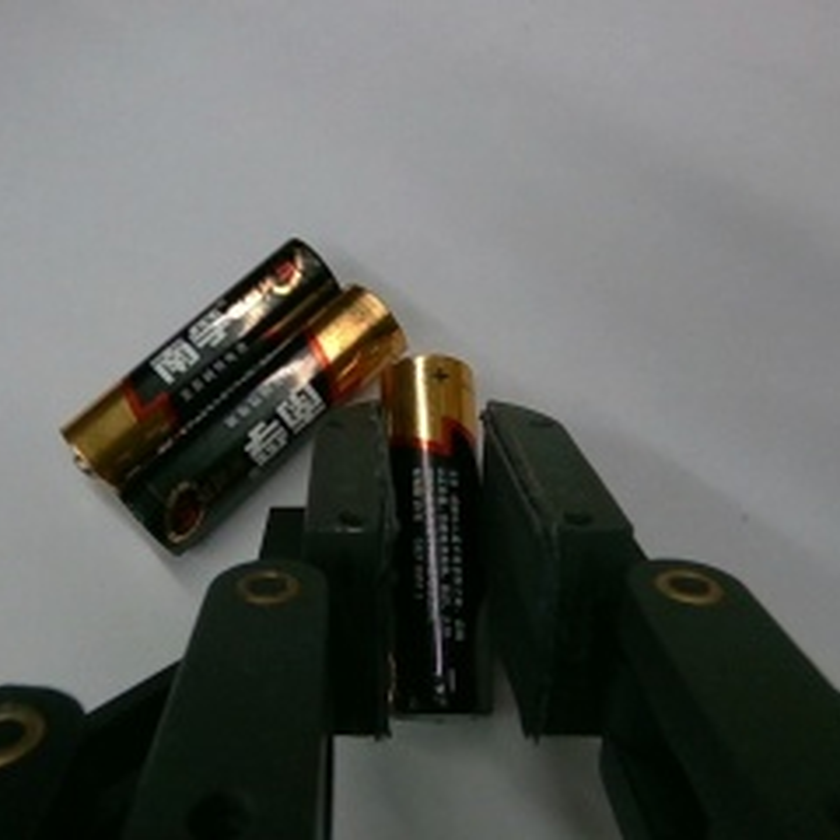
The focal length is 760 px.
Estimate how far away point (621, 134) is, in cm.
13.9
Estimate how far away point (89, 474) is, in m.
0.118
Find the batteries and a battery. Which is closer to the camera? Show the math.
Batteries: pixel (225, 411), depth ≈ 11.5 cm
Battery: pixel (435, 509), depth ≈ 8.9 cm
Compare the depths: 8.9 < 11.5
Closer to the camera: battery
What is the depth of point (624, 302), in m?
0.124
